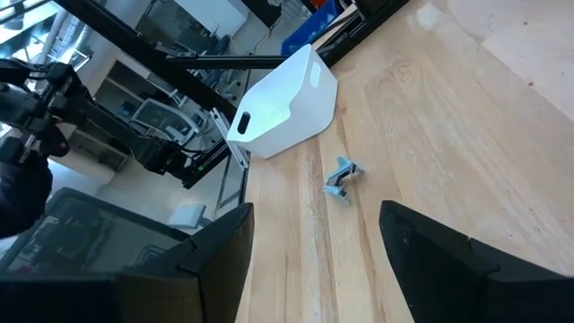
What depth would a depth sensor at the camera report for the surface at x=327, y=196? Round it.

I'd say 0.37m.

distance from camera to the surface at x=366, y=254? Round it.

Around 0.29m.

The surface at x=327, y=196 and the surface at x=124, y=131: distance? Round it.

About 0.56m.

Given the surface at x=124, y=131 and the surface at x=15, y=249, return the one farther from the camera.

The surface at x=15, y=249 is deeper.

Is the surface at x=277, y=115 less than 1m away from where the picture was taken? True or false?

True.

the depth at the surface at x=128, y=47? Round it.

I'd estimate 0.53m.

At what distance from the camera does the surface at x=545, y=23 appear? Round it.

The surface at x=545, y=23 sits about 0.27m away.

